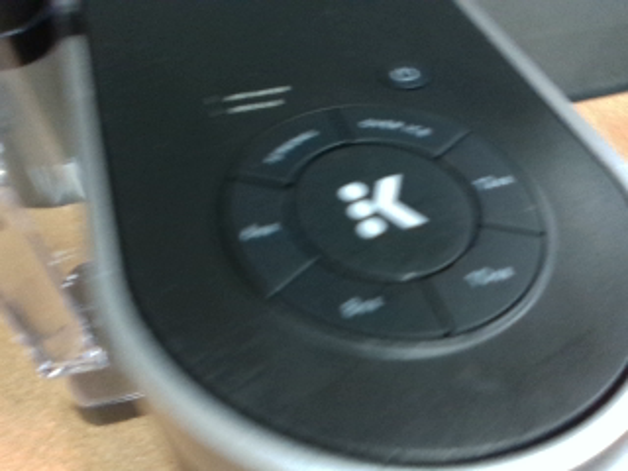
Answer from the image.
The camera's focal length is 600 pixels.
**I'd like the distance from the camera to point x=369, y=130.**
0.140m.

**I'd like the distance from the camera to point x=179, y=228.**
0.120m.

**I'd like the distance from the camera to point x=269, y=83.**
0.152m.

**I'd like the distance from the camera to point x=471, y=246.**
0.120m.

**I'd like the distance from the camera to point x=157, y=279.**
0.112m.

**I'd like the distance from the camera to point x=234, y=55.**
0.159m.

